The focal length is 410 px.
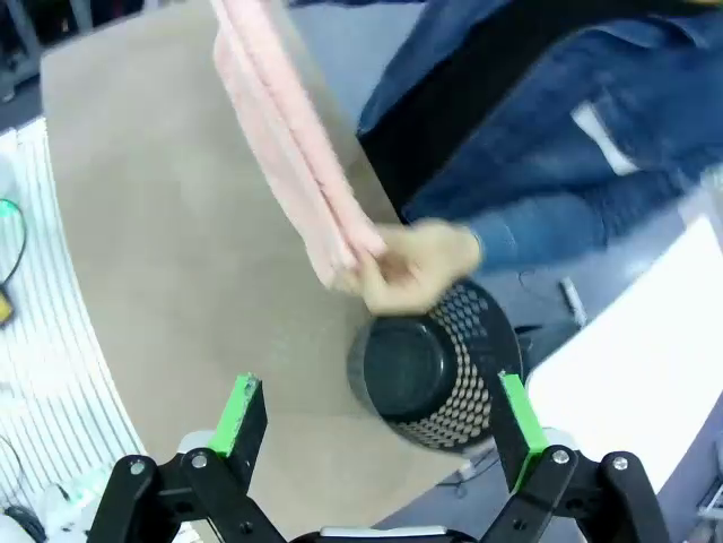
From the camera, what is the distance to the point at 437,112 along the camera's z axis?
58.4cm

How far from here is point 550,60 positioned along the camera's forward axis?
401 millimetres

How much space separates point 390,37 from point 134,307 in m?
2.086

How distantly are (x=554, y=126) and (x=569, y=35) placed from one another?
0.135 m

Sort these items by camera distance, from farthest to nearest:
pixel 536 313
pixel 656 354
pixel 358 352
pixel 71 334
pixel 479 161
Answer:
pixel 536 313 > pixel 656 354 > pixel 71 334 > pixel 358 352 > pixel 479 161

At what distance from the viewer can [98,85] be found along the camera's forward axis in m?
0.666

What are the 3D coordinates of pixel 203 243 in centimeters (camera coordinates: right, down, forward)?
(-27.6, -6.2, 67.2)

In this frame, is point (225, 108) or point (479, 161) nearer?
point (479, 161)

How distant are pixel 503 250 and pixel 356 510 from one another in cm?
50.5

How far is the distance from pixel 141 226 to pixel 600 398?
41.91 inches

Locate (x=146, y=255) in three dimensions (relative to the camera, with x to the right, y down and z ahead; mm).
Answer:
(-375, -42, 639)

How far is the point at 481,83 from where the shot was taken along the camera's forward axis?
1.600 feet

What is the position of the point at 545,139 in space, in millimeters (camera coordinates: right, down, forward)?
(249, -190, 496)

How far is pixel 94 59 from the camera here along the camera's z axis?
0.672 metres

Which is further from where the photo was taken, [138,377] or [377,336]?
[377,336]

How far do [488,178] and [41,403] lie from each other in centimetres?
96.5

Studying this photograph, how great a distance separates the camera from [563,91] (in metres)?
0.432

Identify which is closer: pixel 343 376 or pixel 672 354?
pixel 343 376

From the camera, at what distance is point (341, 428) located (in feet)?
2.198

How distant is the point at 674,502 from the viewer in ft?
6.330

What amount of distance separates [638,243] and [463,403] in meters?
2.409

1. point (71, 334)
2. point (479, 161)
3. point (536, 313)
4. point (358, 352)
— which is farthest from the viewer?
point (536, 313)

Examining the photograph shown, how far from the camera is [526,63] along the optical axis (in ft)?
1.382
